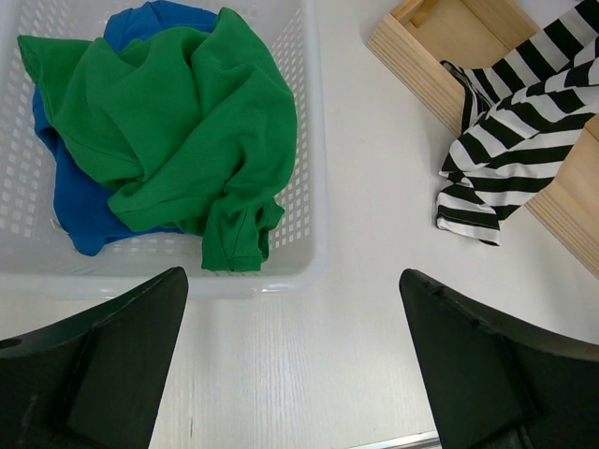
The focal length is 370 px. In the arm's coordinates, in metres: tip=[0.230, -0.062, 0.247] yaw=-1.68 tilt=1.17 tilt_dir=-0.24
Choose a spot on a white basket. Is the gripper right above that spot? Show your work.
White basket: at (40, 262)
Where the gripper would land: (228, 310)
Gap right in the picture ~ -0.158 m
Gap up in the picture ~ 0.030 m
Picture right, in the arm's axes = (cos(yaw), sin(yaw)) = (cos(-1.68), sin(-1.68)) = (-0.109, -0.994)
Picture up, in the arm's axes = (-sin(yaw), cos(yaw)) = (0.994, -0.109)
Move = gap right * picture right + gap up * picture up = -0.158 * (-0.109, -0.994) + 0.030 * (0.994, -0.109) = (0.047, 0.154) m
Goal = tip + move = (0.230, -0.062) + (0.047, 0.154) = (0.277, 0.092) m
Distance to move = sqrt(0.047**2 + 0.154**2) = 0.161 m
Lined up (within 0.02 m)? 0.161 >= 0.02, so no
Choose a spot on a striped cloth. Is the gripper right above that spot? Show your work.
Striped cloth: at (529, 105)
Where the gripper would land: (228, 310)
Gap right in the picture ~ 0.287 m
Gap up in the picture ~ 0.212 m
Picture right, in the arm's axes = (cos(yaw), sin(yaw)) = (cos(-1.68), sin(-1.68)) = (-0.109, -0.994)
Picture up, in the arm's axes = (-sin(yaw), cos(yaw)) = (0.994, -0.109)
Move = gap right * picture right + gap up * picture up = 0.287 * (-0.109, -0.994) + 0.212 * (0.994, -0.109) = (0.179, -0.308) m
Goal = tip + move = (0.230, -0.062) + (0.179, -0.308) = (0.409, -0.370) m
Distance to move = sqrt(0.179**2 + (-0.308)**2) = 0.356 m
Lined up (within 0.02 m)? 0.356 >= 0.02, so no
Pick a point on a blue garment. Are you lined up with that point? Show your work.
Blue garment: at (84, 214)
Where the gripper would land: (228, 310)
Gap right in the picture ~ -0.134 m
Gap up in the picture ~ 0.075 m
Picture right, in the arm's axes = (cos(yaw), sin(yaw)) = (cos(-1.68), sin(-1.68)) = (-0.109, -0.994)
Picture up, in the arm's axes = (-sin(yaw), cos(yaw)) = (0.994, -0.109)
Move = gap right * picture right + gap up * picture up = -0.134 * (-0.109, -0.994) + 0.075 * (0.994, -0.109) = (0.089, 0.125) m
Goal = tip + move = (0.230, -0.062) + (0.089, 0.125) = (0.319, 0.063) m
Distance to move = sqrt(0.089**2 + 0.125**2) = 0.153 m
Lined up (within 0.02 m)? 0.153 >= 0.02, so no
